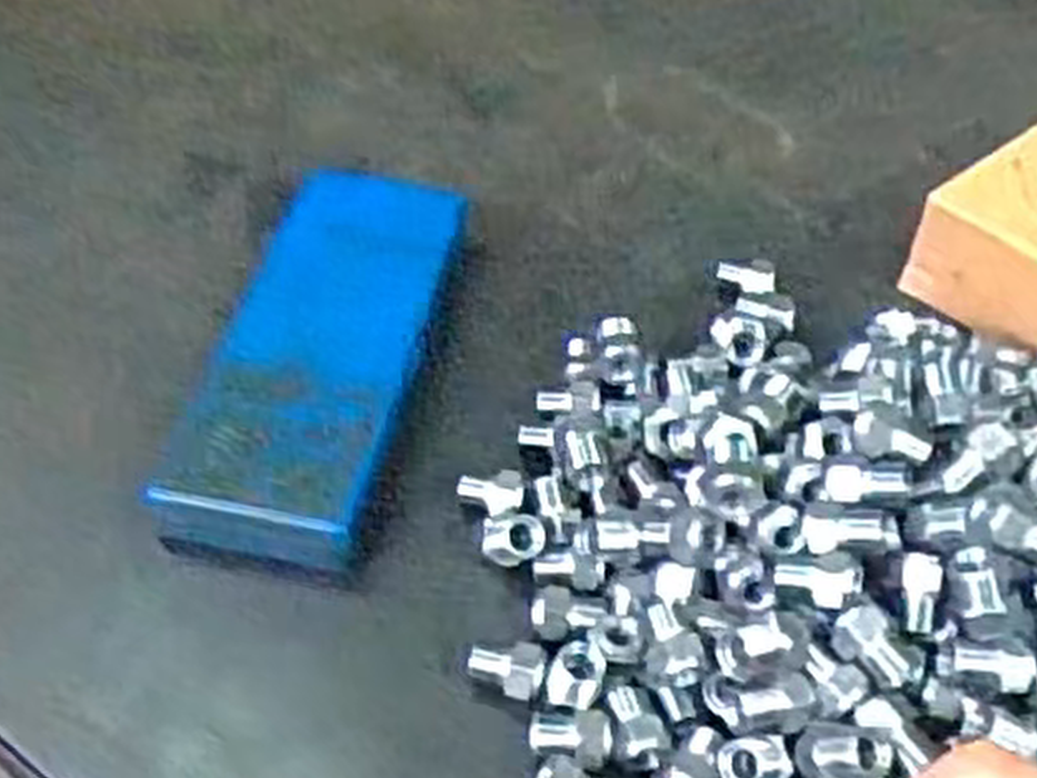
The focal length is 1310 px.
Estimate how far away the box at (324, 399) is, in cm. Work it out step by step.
Opposite edges: (373, 175), (242, 558)
Real span ≈ 19.1 cm
Span in pixels = √((373 − 242)² + (558 − 175)²) = 405 px
Depth = focal length × real span ÷ span in pixels = 1310 × 19.1 ÷ 405 = 61.8 cm
